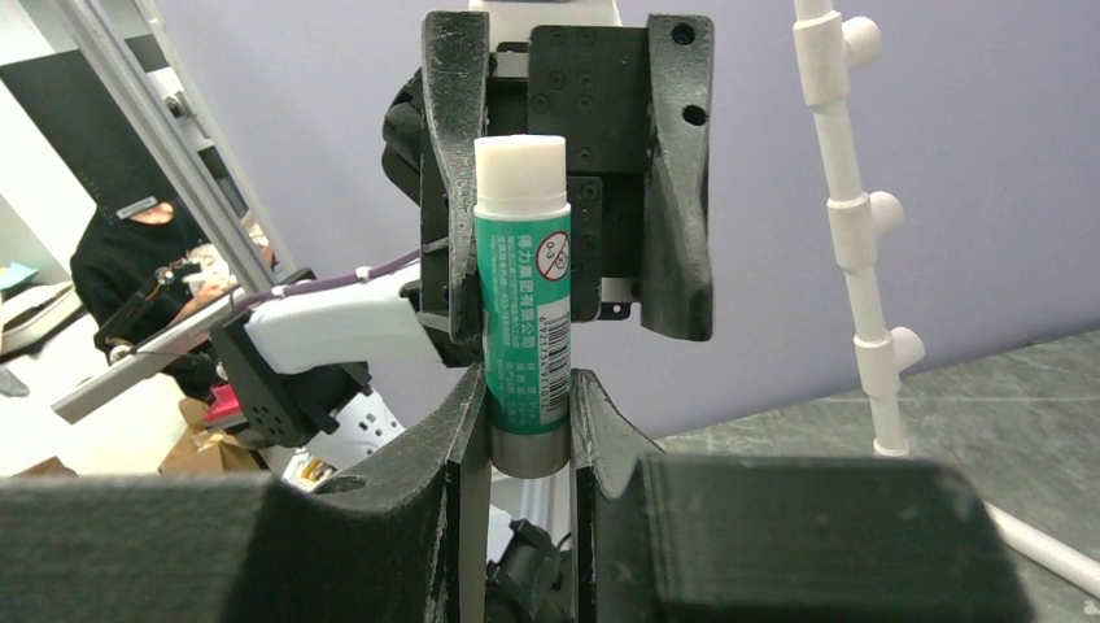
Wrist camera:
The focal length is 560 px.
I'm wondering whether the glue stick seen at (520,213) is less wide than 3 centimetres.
yes

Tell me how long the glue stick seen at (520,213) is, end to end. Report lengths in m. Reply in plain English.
The true length of the glue stick seen at (520,213), not its pixel size, is 0.073 metres.

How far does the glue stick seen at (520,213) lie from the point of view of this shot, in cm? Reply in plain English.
From the lens, the glue stick seen at (520,213) is about 10.7 centimetres away.

